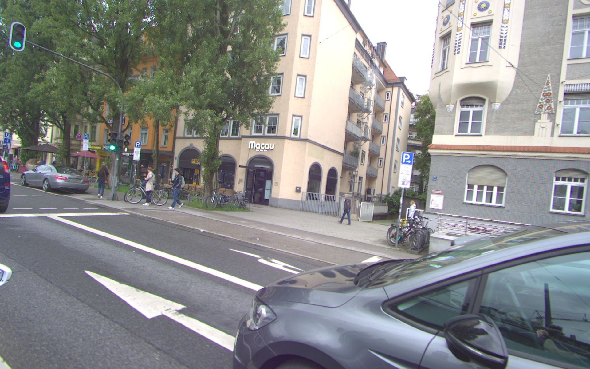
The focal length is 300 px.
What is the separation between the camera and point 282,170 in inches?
898

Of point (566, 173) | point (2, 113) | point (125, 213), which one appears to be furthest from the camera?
point (2, 113)

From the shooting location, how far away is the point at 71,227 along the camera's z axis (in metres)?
7.43

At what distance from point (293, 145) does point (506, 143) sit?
13444 millimetres

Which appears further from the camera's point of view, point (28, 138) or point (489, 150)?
point (28, 138)

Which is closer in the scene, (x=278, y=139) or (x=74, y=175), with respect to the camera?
(x=74, y=175)

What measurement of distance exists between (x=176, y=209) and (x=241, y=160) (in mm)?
11755

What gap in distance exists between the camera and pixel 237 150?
1041 inches

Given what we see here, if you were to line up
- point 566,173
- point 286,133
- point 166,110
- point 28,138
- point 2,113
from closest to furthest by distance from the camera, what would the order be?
point 166,110 → point 566,173 → point 286,133 → point 2,113 → point 28,138

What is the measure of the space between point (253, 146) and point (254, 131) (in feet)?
4.62

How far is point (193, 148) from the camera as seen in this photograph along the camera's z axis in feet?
96.6

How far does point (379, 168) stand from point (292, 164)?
22376mm

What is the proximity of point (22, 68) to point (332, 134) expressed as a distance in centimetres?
2698

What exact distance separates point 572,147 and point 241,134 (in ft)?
71.4

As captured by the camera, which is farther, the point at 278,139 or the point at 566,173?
the point at 278,139

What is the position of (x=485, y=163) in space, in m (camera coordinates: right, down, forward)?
(10.54, -1.58, 16.86)

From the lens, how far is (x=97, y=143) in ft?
127

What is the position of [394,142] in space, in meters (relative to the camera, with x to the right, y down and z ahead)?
(13.38, -6.52, 41.19)

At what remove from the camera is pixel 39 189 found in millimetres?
16332

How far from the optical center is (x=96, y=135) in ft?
128

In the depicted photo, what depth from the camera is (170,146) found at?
31.3 meters

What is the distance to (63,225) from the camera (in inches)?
299

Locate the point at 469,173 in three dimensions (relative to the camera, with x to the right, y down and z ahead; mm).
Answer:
(9932, -1076, 17405)
